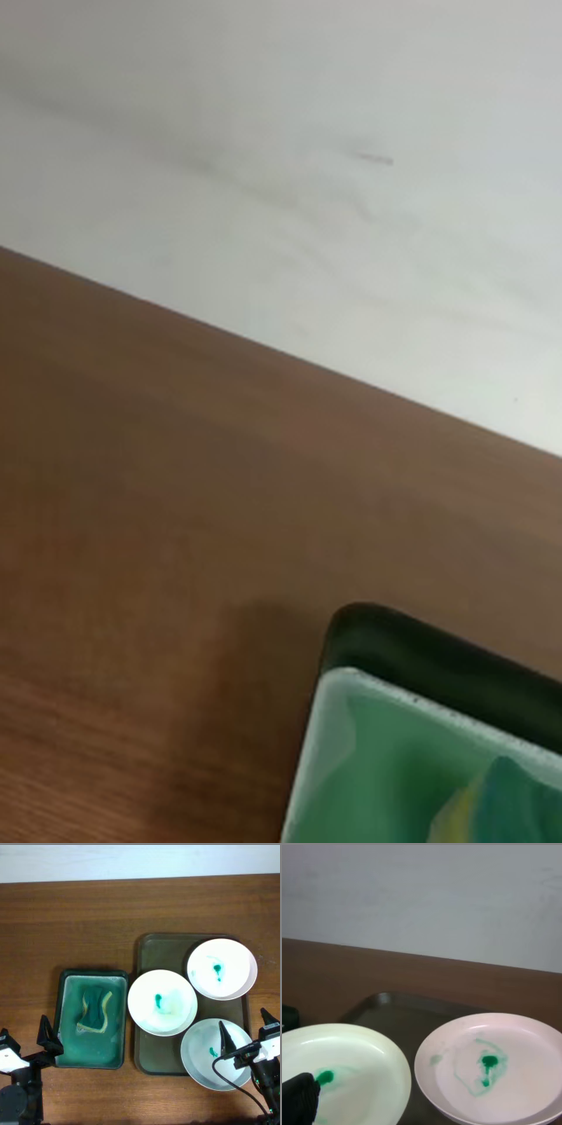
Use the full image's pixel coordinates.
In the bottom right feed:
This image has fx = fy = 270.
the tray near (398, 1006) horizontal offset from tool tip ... 8.5cm to the left
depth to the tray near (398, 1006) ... 46.4cm
